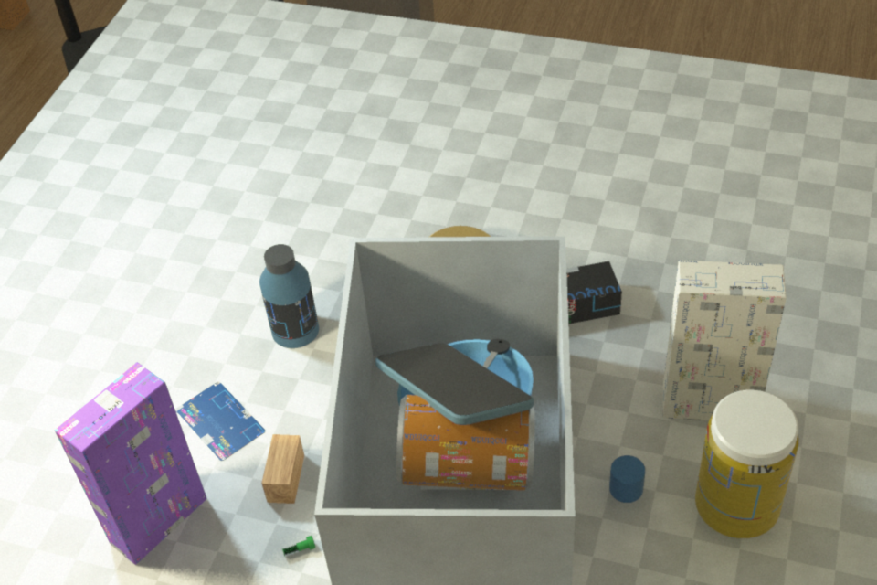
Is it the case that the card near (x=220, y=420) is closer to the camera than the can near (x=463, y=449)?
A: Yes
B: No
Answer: B
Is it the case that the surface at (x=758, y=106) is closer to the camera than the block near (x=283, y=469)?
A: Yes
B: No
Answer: B
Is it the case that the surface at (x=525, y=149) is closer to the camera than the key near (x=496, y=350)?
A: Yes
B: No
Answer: B
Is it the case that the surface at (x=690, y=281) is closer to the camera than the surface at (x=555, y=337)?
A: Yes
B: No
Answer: A
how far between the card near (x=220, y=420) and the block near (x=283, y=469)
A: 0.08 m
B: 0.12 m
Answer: B
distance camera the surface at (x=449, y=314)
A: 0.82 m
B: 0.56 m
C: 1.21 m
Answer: C
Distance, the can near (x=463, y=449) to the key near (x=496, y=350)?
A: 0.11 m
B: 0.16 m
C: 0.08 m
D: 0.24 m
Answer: B
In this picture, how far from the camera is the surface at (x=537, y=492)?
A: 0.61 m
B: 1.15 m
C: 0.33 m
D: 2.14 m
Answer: B
